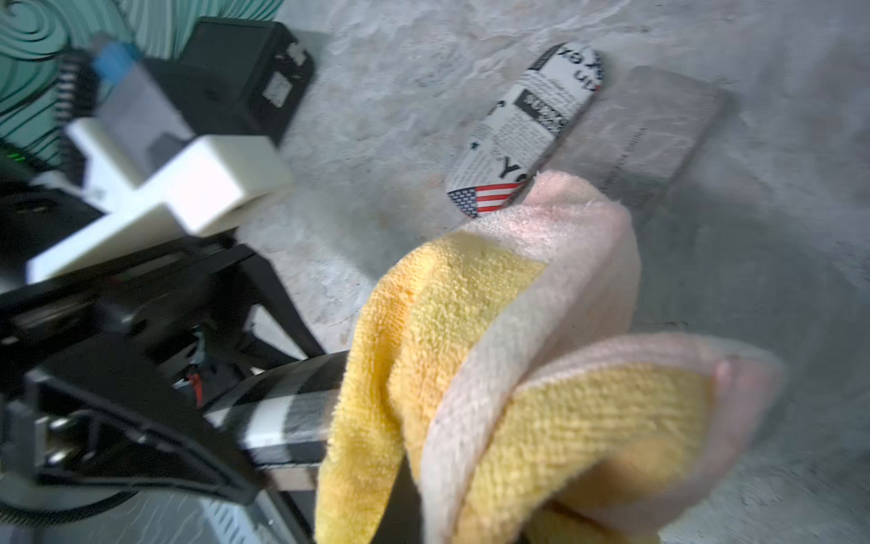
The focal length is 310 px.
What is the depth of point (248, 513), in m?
0.304
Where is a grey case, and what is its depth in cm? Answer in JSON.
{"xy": [659, 132], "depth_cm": 21.5}
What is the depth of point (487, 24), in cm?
33.9
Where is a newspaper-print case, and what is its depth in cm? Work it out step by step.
Pixel: (523, 136)
Edge pixels: (457, 208), (590, 48)
Span in the image = sqrt((590 - 457)^2 + (208 - 48)^2) = 208 px
Physical span: about 17.4 cm
Depth = focal length * physical span / span in the image = 310 * 17.4 / 208 = 25.9 cm
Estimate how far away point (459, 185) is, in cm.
26.7
